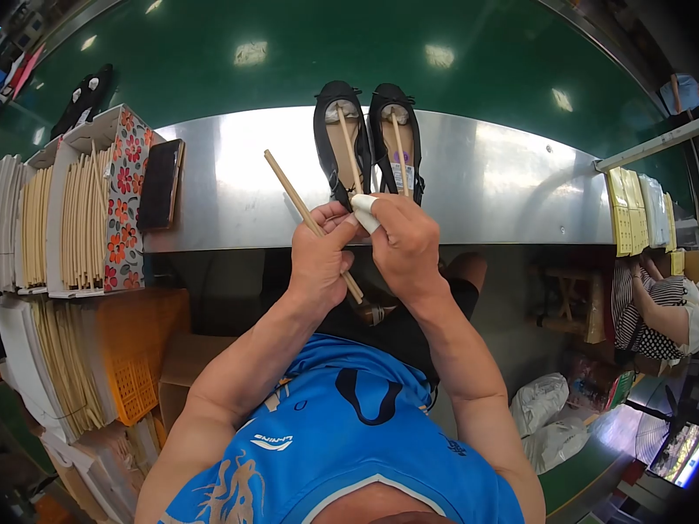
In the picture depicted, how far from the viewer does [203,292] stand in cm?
113.4

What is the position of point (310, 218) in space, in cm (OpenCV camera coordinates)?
(-4.9, -5.5, 33.2)

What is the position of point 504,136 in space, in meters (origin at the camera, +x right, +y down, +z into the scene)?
(0.317, -0.251, 0.435)

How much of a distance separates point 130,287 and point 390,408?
0.438 m

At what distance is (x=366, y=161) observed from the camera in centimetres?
37.2

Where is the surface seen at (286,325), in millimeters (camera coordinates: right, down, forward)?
(-72, 74, 301)

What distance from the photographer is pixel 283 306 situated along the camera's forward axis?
11.94 inches

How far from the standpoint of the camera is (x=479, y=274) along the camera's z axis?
67.0 cm

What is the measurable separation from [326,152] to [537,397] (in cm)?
148.9

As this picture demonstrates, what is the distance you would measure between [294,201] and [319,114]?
16.3cm

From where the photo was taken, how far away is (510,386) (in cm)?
121.4

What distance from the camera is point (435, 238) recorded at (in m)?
0.280

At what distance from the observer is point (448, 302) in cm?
31.7

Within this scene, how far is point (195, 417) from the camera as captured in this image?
23.3 centimetres

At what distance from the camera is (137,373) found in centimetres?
64.1
